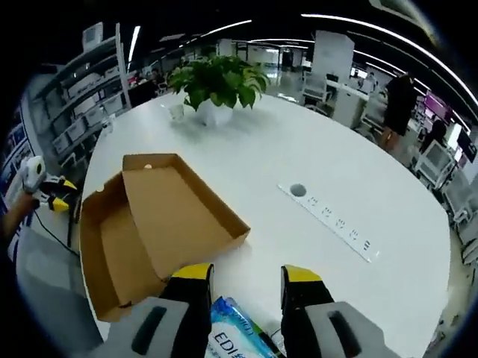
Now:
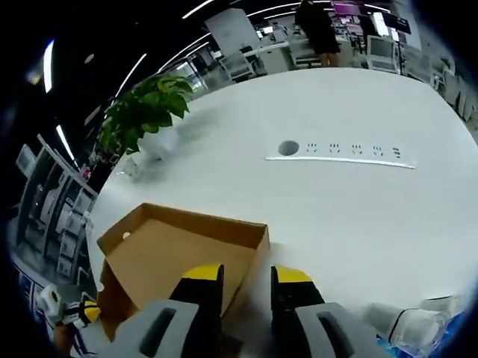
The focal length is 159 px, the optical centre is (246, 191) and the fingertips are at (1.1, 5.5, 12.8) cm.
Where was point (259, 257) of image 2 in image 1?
[230, 246]
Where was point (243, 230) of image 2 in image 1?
[234, 222]
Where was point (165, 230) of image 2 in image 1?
[179, 182]
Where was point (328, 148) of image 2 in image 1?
[322, 209]
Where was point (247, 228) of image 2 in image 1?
[237, 222]
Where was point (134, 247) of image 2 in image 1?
[151, 179]
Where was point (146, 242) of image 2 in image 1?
[161, 183]
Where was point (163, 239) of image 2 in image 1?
[177, 188]
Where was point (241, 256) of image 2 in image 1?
[220, 237]
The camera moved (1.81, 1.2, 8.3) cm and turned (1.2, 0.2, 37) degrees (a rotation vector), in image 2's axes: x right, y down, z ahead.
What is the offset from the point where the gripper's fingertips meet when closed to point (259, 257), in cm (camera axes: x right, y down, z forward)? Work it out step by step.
In image 1: (230, 246)
Lens distortion: too large to triangulate
Depth by eye ~ 15.9 cm
Right of the camera ~ 1.4 cm
Down from the camera ~ 7.1 cm
From the fingertips = (right, down, depth) - fingertips = (1.4, 7.1, 15.9) - (1.1, 5.5, 12.8) = (0.3, 1.6, 3.1) cm
Between the fingers? no
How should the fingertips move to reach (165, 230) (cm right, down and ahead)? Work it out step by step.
In image 1: (179, 182)
Lens distortion: too large to triangulate
Depth by eye ~ 26.0 cm
Right of the camera ~ -15.0 cm
Down from the camera ~ 7.1 cm
From the fingertips = (right, down, depth) - fingertips = (-15.0, 7.1, 26.0) - (1.1, 5.5, 12.8) = (-16.1, 1.6, 13.2) cm
Between the fingers? no
